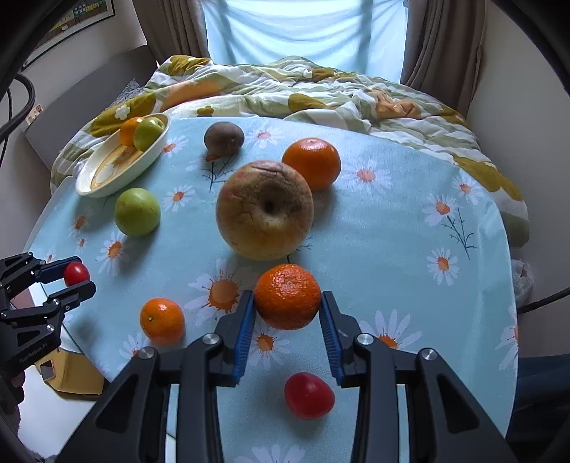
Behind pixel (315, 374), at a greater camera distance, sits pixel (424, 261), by 37 millimetres.
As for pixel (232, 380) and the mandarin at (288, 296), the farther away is the mandarin at (288, 296).
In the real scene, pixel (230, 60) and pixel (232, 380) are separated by 1766 millimetres, point to point.
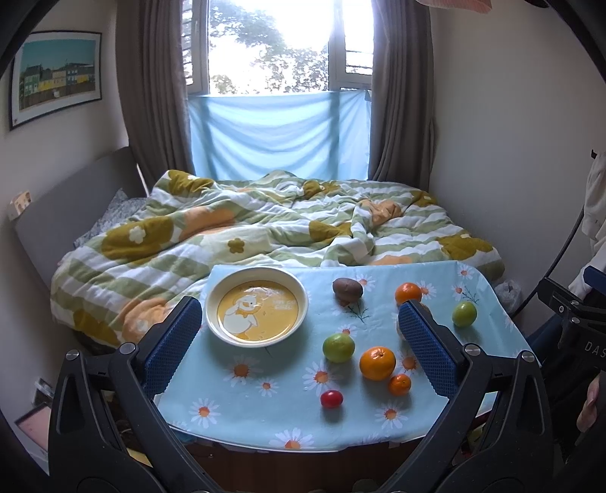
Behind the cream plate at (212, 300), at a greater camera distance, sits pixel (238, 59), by 819 millimetres.
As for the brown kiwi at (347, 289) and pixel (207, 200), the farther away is pixel (207, 200).
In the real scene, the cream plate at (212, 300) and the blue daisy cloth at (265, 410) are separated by 238 millimetres, point to point.
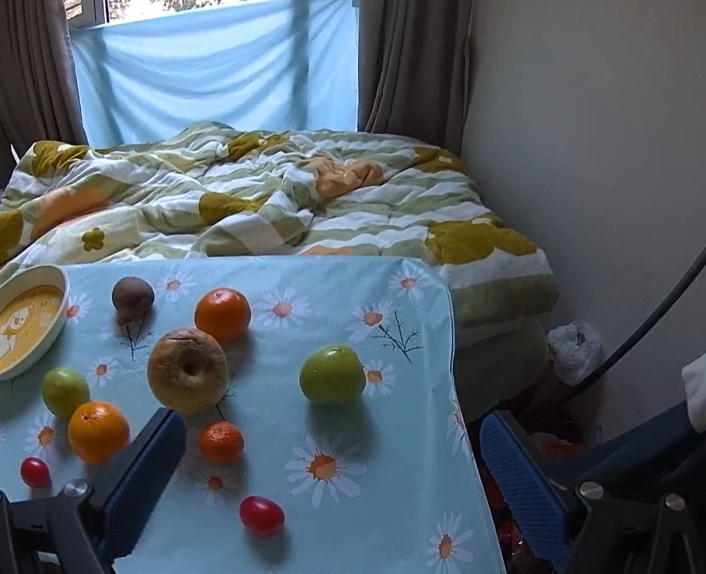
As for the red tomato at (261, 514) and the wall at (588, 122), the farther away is the wall.
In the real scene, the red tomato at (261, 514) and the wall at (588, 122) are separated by 950 millimetres, point to point.
